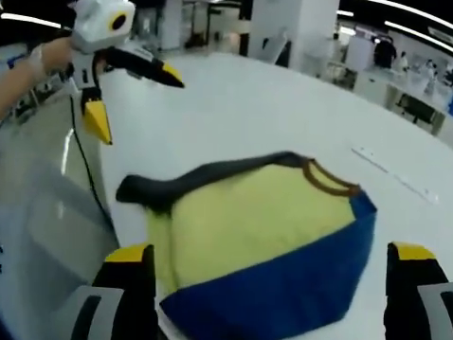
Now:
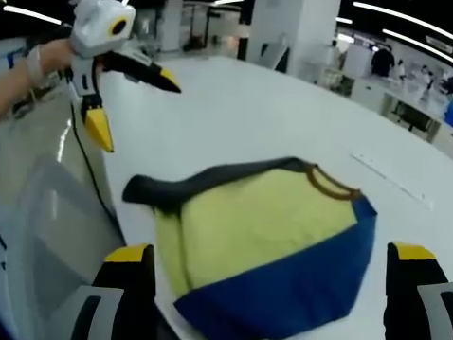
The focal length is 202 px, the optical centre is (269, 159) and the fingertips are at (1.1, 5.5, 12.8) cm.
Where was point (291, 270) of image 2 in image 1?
[283, 270]
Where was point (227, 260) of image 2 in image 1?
[217, 260]
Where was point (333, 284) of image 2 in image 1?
[327, 285]
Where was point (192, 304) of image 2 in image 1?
[178, 304]
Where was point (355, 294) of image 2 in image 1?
[351, 295]
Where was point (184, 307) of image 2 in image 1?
[169, 307]
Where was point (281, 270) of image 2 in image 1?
[273, 270]
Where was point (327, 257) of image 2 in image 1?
[321, 256]
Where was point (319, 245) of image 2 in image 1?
[315, 244]
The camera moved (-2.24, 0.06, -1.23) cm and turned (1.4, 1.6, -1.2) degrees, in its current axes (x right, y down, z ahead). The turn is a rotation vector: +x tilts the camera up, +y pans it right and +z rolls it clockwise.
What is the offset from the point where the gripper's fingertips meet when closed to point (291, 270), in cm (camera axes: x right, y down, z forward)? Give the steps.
In image 1: (283, 270)
Lens distortion: too large to triangulate
Depth by eye: about 24.1 cm
Right of the camera: about 3.0 cm
Down from the camera: about 14.9 cm
Offset = (right, down, depth) - fingertips = (3.0, 14.9, 24.1) - (1.1, 5.5, 12.8) = (1.9, 9.4, 11.3) cm
Would closing now pinch that exact spot? no
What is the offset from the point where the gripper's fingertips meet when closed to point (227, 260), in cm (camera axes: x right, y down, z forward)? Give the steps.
In image 1: (217, 260)
Lens distortion: too large to triangulate
Depth by eye: about 24.8 cm
Right of the camera: about -5.7 cm
Down from the camera: about 13.9 cm
Offset = (right, down, depth) - fingertips = (-5.7, 13.9, 24.8) - (1.1, 5.5, 12.8) = (-6.8, 8.4, 12.0) cm
Would closing now pinch that exact spot? no
